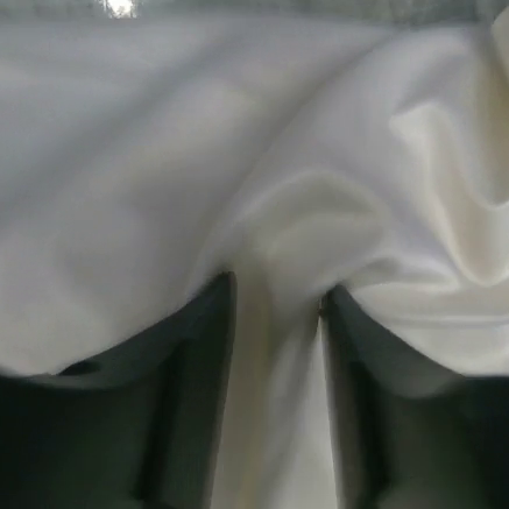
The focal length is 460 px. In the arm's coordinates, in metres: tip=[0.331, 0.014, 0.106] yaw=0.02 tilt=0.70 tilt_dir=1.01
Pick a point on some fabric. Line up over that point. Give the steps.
Fabric: pixel (276, 183)
Spot straight below the gripper: (278, 286)
Offset right in the image ≈ 0.004 m
Offset up in the image ≈ 0.033 m
Image right, in the arm's axes = (cos(yaw), sin(yaw)) = (cos(0.02), sin(0.02)) = (1.000, 0.020)
Image up, in the arm's axes = (-sin(yaw), cos(yaw)) = (-0.020, 1.000)
Move = offset right × image right + offset up × image up = 0.004 × (1.000, 0.020) + 0.033 × (-0.020, 1.000) = (0.003, 0.033) m
New position = tip + move = (0.331, 0.014) + (0.003, 0.033) = (0.334, 0.047) m
Length of the move = √(0.003² + 0.033²) = 0.033 m
Lined up to begin with (within 0.02 m)? 0.033 ≥ 0.02, so no
